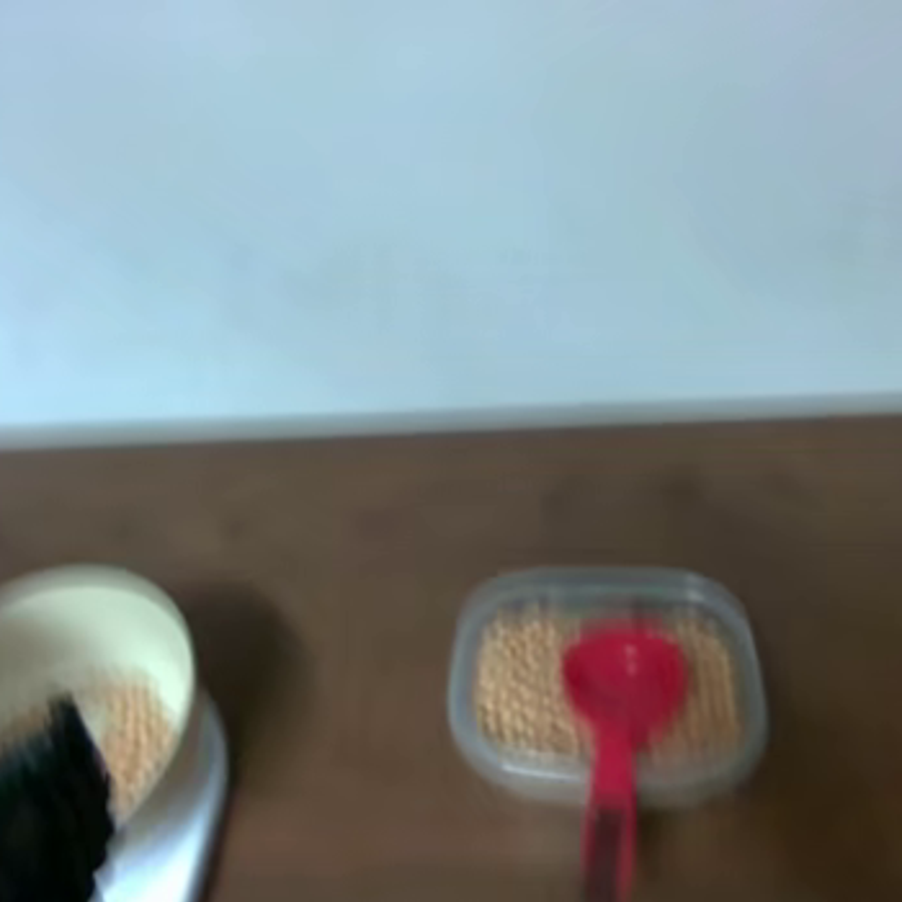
How far left or right should I steer the arm to line up with the red plastic scoop, in mm? Leave out the unit. Positive means right.
Answer:
72
500 mm forward along the gripper axis — would that still leave it short of the red plastic scoop? Write 1 for yes and 0 for no.
Answer:
0
